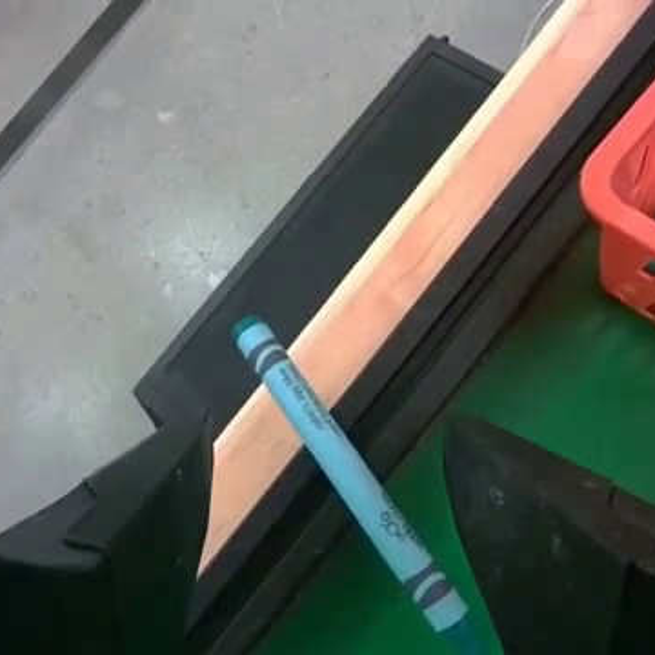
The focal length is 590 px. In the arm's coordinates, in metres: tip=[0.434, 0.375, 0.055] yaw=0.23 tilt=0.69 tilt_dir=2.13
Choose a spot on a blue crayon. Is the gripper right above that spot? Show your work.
Blue crayon: at (344, 481)
Going straight down, the gripper lands at: (350, 449)
Gap right in the image ≈ -0.003 m
Gap up in the image ≈ -0.008 m
Image right, in the arm's axes = (cos(yaw), sin(yaw)) = (cos(0.23), sin(0.23)) = (0.974, 0.228)
Image up, in the arm's axes = (-sin(yaw), cos(yaw)) = (-0.228, 0.974)
Move = gap right × image right + gap up × image up = -0.003 × (0.974, 0.228) + (-0.008) × (-0.228, 0.974) = (-0.001, -0.008) m
Goal = tip + move = (0.434, 0.375) + (-0.001, -0.008) = (0.433, 0.367) m
Distance to move = √((-0.001)² + (-0.008)²) = 0.008 m
Lined up (within 0.02 m)? 0.008 < 0.02, so yes
